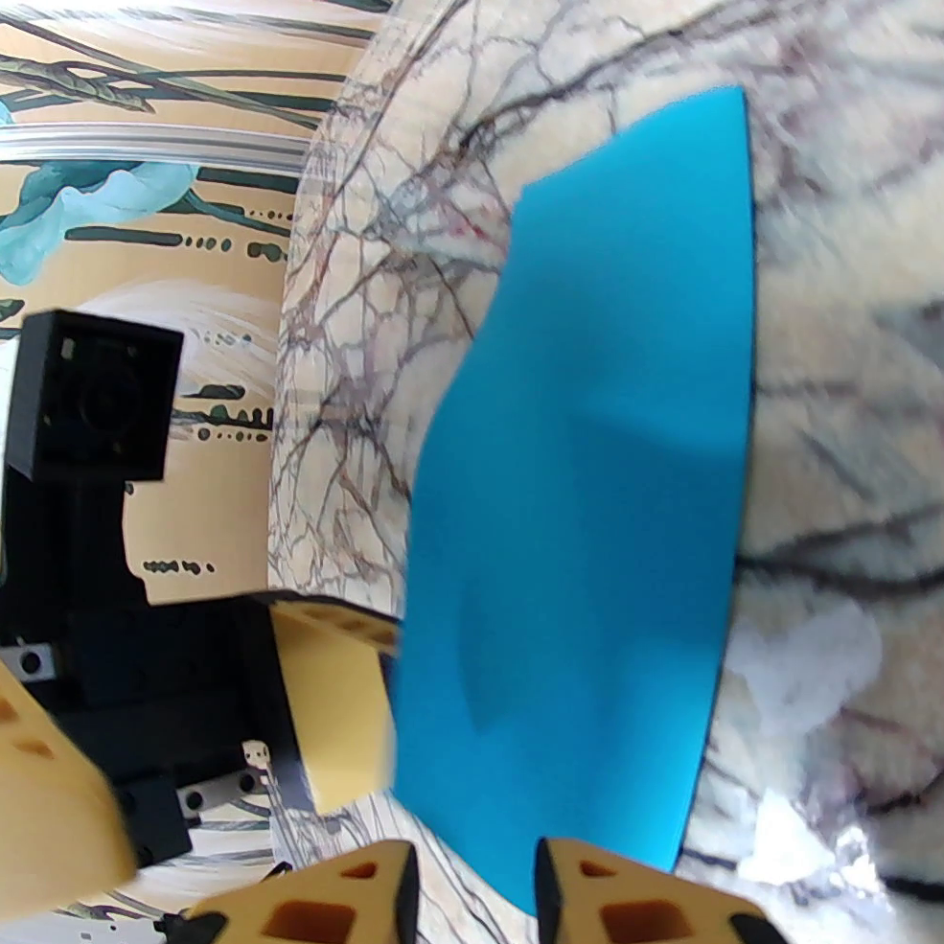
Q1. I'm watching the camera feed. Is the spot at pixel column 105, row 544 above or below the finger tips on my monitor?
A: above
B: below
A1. A

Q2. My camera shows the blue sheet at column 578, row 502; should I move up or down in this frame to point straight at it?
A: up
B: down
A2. A

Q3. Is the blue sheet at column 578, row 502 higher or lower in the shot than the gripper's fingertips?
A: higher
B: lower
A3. A

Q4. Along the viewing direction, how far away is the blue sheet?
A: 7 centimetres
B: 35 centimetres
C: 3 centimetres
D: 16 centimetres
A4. D

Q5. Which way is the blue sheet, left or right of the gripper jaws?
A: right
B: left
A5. A

